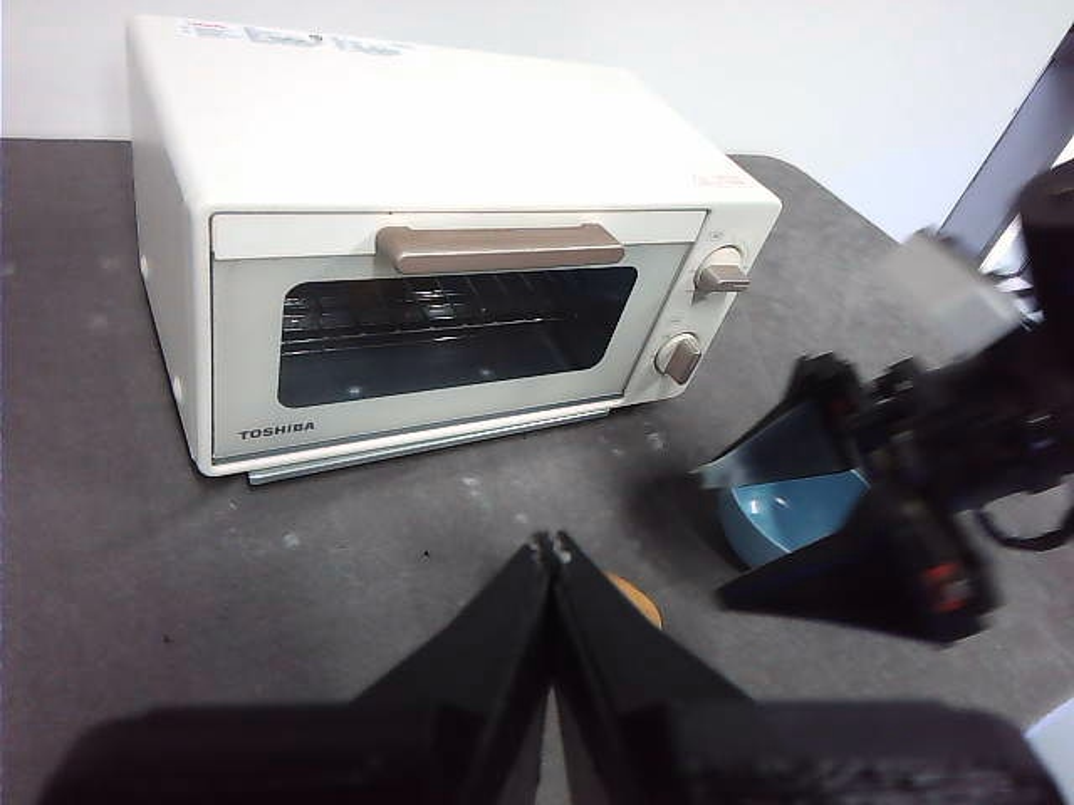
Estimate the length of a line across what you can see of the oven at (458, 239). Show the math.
Real size ≈ 27.1 cm
Opposite edges: (449, 49), (468, 439)
Apparent size = √((468 − 449)² + (439 − 49)²) = 390 px
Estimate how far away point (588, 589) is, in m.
0.10
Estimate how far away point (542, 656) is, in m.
0.11
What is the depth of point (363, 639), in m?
0.42
